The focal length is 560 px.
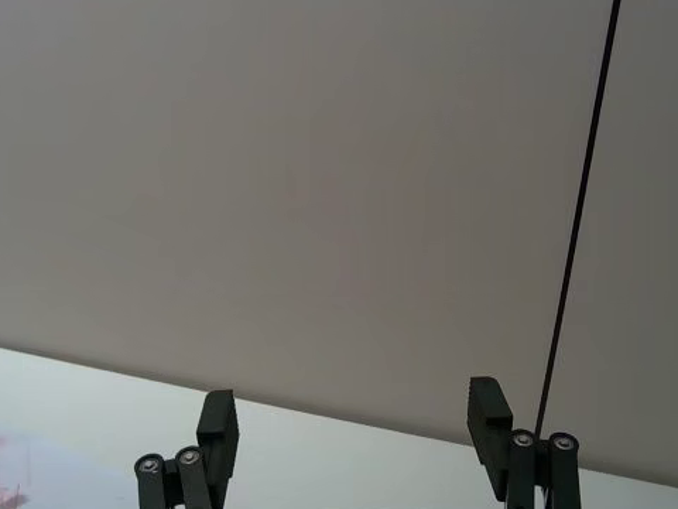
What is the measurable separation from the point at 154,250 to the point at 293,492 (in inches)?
9.05

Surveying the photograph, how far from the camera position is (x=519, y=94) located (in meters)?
0.342

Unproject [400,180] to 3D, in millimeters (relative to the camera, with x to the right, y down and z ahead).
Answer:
(43, -51, 387)

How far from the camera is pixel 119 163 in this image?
0.460 metres

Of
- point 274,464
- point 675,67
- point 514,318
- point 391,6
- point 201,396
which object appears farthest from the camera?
point 201,396

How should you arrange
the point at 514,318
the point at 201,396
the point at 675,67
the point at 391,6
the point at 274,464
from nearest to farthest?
the point at 675,67
the point at 391,6
the point at 514,318
the point at 274,464
the point at 201,396

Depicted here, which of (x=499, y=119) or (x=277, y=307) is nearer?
(x=499, y=119)

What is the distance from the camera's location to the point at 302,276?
440mm

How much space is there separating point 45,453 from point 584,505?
40.7 cm

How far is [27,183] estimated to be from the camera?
500 mm

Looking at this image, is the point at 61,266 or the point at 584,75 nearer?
the point at 584,75

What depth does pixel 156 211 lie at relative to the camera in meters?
0.465

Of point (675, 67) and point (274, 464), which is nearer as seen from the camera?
point (675, 67)

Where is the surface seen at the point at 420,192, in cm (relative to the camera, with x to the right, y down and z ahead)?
(5.6, -4.2, 38.5)

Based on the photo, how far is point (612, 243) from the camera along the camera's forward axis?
35.4 cm

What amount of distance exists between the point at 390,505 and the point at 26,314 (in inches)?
16.07

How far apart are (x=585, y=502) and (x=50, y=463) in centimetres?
40.0

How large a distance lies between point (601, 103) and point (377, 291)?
0.644 ft

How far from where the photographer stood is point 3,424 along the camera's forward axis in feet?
1.513

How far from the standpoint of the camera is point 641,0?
0.998 feet

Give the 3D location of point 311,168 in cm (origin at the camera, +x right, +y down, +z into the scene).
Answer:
(-2.0, -6.2, 40.5)

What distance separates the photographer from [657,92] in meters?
0.317

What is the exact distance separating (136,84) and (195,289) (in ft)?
0.565
